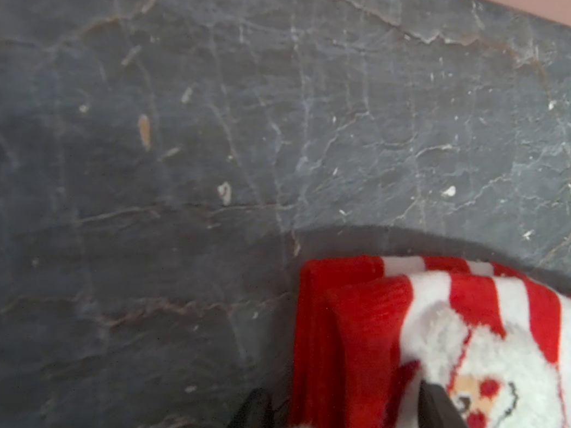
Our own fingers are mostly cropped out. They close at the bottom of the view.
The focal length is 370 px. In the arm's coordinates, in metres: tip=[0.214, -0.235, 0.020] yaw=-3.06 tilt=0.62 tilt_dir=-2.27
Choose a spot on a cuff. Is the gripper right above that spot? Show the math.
Cuff: pixel (371, 319)
Spot straight below the gripper: (341, 412)
Gap right in the image ≈ 0.003 m
Gap up in the image ≈ 0.026 m
Image right, in the arm's axes = (cos(yaw), sin(yaw)) = (cos(-3.06), sin(-3.06)) = (-0.997, -0.082)
Image up, in the arm's axes = (-sin(yaw), cos(yaw)) = (0.082, -0.997)
Move = gap right * image right + gap up * image up = 0.003 * (-0.997, -0.082) + 0.026 * (0.082, -0.997) = (-0.001, -0.026) m
Target = tip + move = (0.214, -0.235) + (-0.001, -0.026) = (0.213, -0.261) m
Distance to move = sqrt((-0.001)^2 + (-0.026)^2) = 0.026 m
Lined up (within 0.02 m)? 0.026 >= 0.02, so no
